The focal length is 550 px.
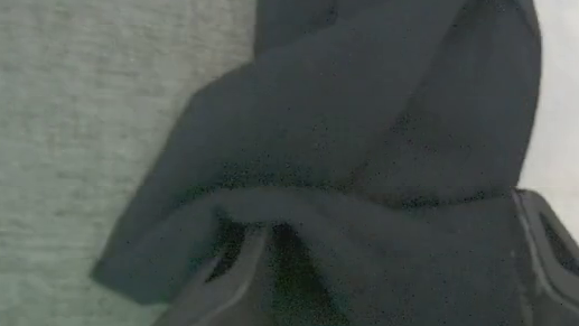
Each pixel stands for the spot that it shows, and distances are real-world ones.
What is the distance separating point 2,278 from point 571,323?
0.090m

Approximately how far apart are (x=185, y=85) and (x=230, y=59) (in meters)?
0.010

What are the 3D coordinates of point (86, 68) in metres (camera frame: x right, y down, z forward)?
(-0.036, -0.017, 0.110)

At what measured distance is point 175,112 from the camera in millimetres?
113

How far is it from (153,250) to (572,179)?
4.38 inches

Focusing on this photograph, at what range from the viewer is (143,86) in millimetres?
112

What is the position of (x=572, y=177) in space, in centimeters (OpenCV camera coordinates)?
(7.9, 0.5, 14.5)

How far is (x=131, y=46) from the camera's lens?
113mm

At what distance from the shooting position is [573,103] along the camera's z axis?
0.485ft

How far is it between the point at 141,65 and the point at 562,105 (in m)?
0.110

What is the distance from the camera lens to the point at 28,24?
0.108 meters

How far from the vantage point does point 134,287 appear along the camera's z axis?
105 mm

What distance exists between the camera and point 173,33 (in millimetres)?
116

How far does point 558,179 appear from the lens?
0.144m

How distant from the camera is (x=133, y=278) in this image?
104mm

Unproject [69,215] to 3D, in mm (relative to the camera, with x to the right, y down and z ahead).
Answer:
(-37, 9, 106)
